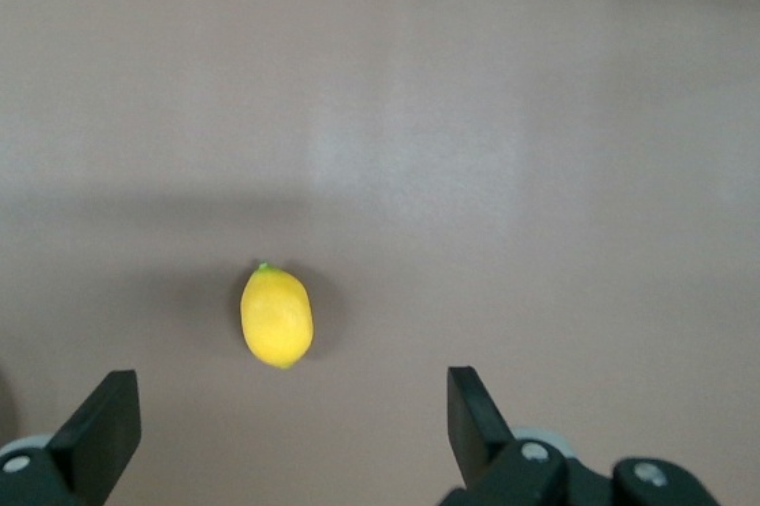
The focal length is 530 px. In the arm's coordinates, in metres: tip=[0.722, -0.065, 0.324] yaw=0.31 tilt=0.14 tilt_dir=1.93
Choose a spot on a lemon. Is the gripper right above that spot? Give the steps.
Lemon: pixel (277, 316)
Where the gripper would land: (317, 255)
Error right in the picture ≈ -0.033 m
Error up in the picture ≈ -0.044 m
Picture right, in the arm's axes = (cos(yaw), sin(yaw)) = (cos(0.31), sin(0.31)) = (0.952, 0.305)
Picture up, in the arm's axes = (-sin(yaw), cos(yaw)) = (-0.305, 0.952)
Move = error right * picture right + error up * picture up = -0.033 * (0.952, 0.305) + (-0.044) * (-0.305, 0.952) = (-0.018, -0.052) m
New position = tip + move = (0.722, -0.065) + (-0.018, -0.052) = (0.704, -0.117) m
Length of the move = sqrt((-0.018)^2 + (-0.052)^2) = 0.055 m
Lined up (within 0.02 m)? 0.055 >= 0.02, so no
